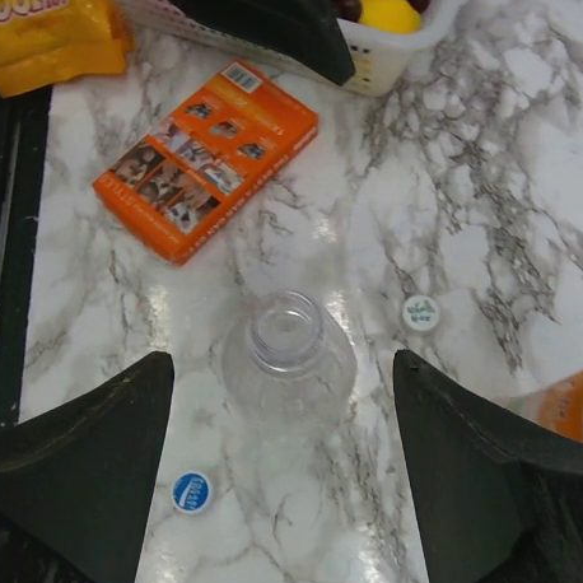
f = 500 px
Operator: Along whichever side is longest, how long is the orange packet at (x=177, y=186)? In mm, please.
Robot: The span of the orange packet at (x=177, y=186) along its longest direction is 179 millimeters.
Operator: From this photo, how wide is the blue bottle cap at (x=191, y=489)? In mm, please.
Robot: The true width of the blue bottle cap at (x=191, y=489) is 26 millimeters.
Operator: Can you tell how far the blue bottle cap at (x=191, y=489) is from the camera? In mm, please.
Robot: The camera sees the blue bottle cap at (x=191, y=489) at a depth of 342 millimeters.
